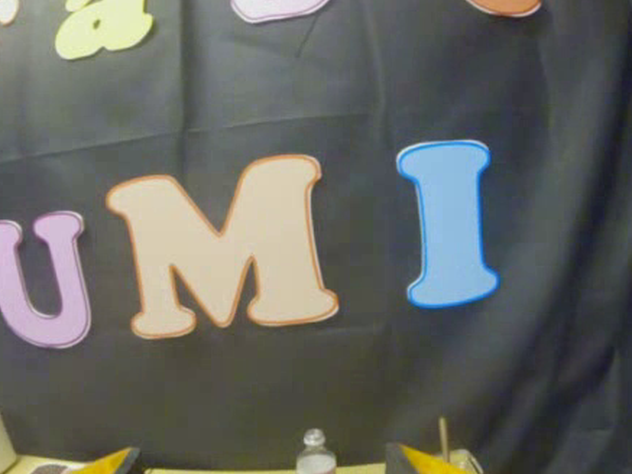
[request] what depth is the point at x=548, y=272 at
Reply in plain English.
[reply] 29.4 inches.
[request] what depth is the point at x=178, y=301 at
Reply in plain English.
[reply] 28.7 inches.
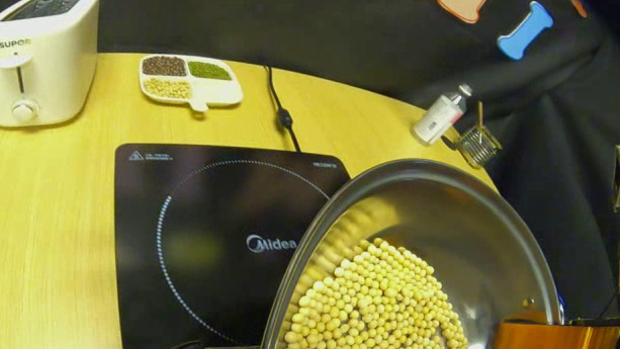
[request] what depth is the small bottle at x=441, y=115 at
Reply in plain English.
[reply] 18.8 inches.
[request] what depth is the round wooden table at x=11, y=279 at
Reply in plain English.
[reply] 4.8 inches.
